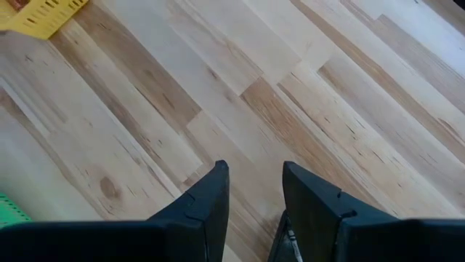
Question: What does the arm have to do, in the gripper's frame, to bring its fingertips to the green tray at (13, 215)? Round it.
Answer: Left by 28 centimetres, down by 14 centimetres, forward by 13 centimetres

